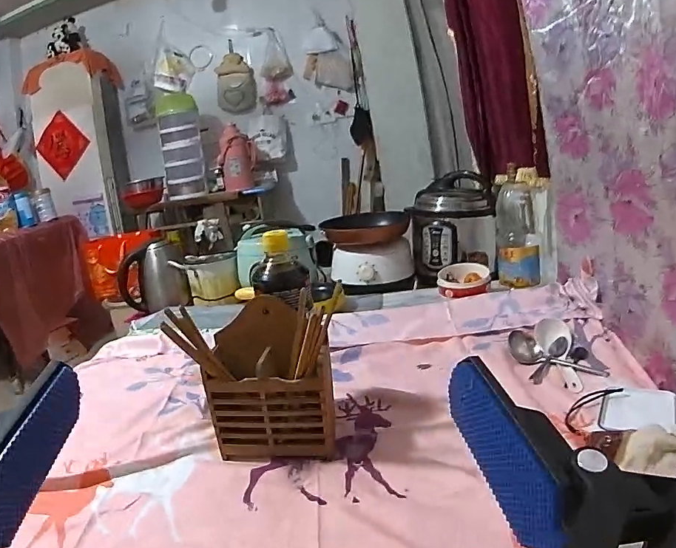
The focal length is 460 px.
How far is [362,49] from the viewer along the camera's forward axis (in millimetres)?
2368

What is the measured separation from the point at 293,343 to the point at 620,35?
613 mm

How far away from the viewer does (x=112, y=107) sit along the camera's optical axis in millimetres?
2532

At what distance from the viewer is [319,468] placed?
50.9cm

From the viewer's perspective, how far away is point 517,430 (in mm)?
92

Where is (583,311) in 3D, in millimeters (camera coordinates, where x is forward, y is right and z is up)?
(810, 490, -82)

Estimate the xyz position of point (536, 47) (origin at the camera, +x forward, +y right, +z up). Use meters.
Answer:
(0.750, 0.405, 0.423)

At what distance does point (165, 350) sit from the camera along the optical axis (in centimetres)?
89.3

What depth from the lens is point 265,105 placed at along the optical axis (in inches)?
103.58

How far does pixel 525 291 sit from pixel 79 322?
2253 millimetres

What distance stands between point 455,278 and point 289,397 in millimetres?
612

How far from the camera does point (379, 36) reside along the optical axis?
233.7 cm

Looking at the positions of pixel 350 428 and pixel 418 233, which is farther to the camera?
pixel 418 233

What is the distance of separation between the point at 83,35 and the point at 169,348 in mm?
2809

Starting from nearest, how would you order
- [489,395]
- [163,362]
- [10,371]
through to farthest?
1. [489,395]
2. [163,362]
3. [10,371]

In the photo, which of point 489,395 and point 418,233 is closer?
point 489,395

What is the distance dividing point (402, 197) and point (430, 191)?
4.449 ft

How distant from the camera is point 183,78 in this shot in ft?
8.469

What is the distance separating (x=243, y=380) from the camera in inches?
20.16

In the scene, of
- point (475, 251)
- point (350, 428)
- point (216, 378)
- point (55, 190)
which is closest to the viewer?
point (216, 378)

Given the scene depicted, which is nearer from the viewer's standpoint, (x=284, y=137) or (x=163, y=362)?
(x=163, y=362)

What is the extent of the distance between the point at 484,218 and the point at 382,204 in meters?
1.509

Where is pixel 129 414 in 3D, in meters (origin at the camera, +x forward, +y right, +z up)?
(0.648, -0.322, -0.232)
